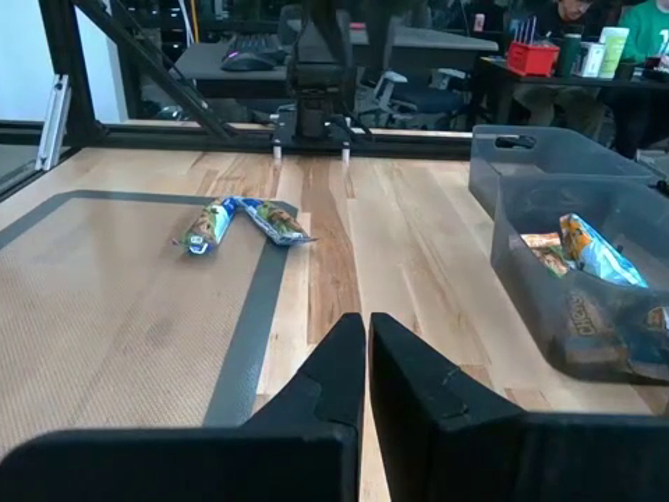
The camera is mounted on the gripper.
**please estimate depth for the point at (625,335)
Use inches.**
It's roughly 11.9 inches from the lens.

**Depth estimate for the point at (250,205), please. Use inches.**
Roughly 20.2 inches from the viewpoint.

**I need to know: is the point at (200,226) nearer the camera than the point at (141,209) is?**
Yes.

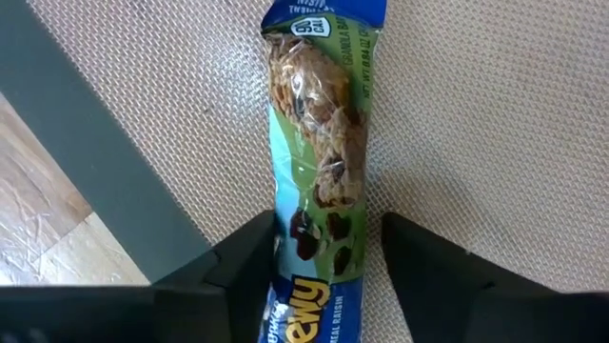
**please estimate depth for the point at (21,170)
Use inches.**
It's roughly 4.4 inches from the lens.

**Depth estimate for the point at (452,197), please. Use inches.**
Roughly 4.4 inches from the viewpoint.

